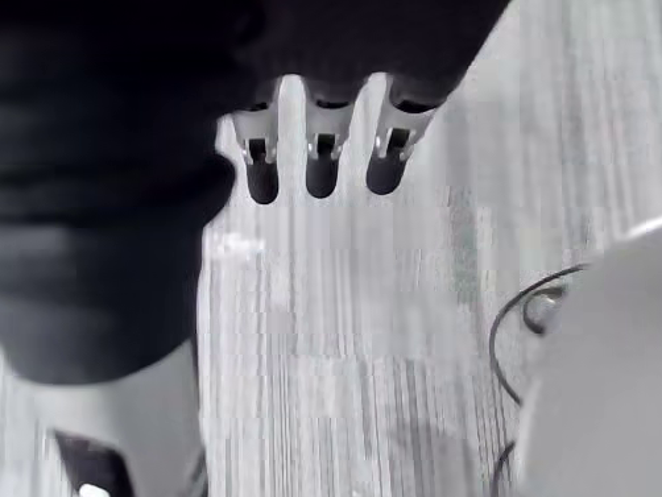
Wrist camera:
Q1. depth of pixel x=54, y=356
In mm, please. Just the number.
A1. 53

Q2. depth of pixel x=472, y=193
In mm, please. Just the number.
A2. 553

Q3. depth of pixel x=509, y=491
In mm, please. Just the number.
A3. 501

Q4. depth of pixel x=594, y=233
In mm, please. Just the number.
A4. 496

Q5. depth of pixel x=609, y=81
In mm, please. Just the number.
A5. 507

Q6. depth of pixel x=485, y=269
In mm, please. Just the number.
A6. 542

